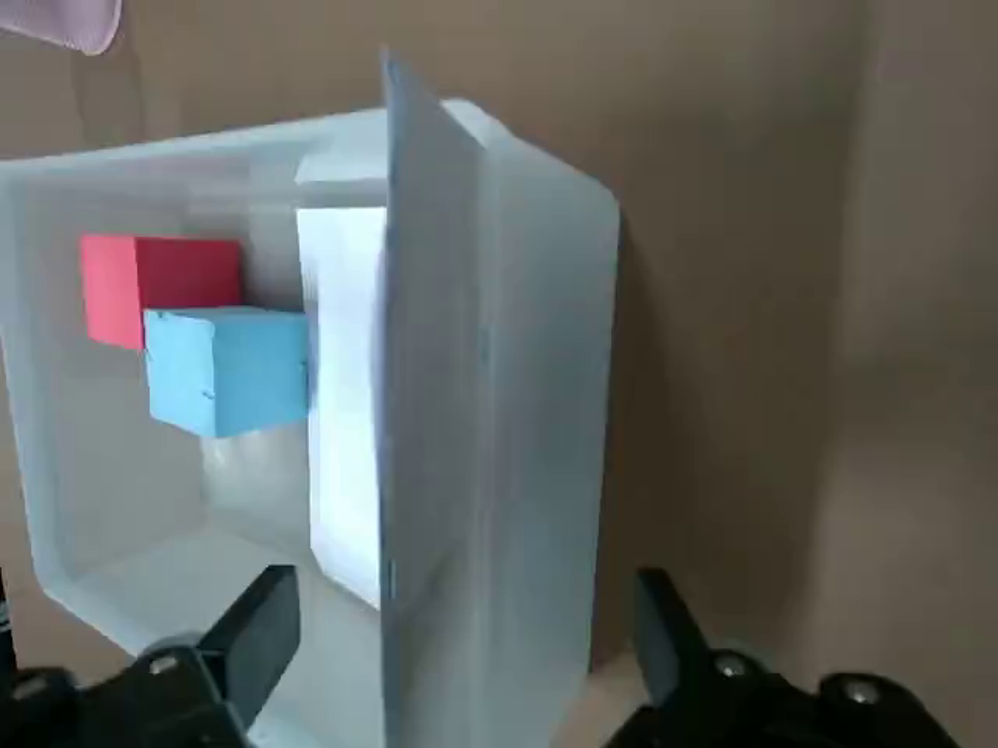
So in this frame, is the blue block located at (x=226, y=370) off to the left or the right of the gripper?
=> left
Robot gripper question: is the red block located at (x=133, y=273) more than 17 cm from the fingertips in a straight line?
=> yes
If the gripper moves 30 cm forward, will its fingertips undershoot the blue block located at (x=226, y=370)?
=> no
Quick one: down or up in the image to get the gripper clear of the blue block located at (x=226, y=370)?
=> down
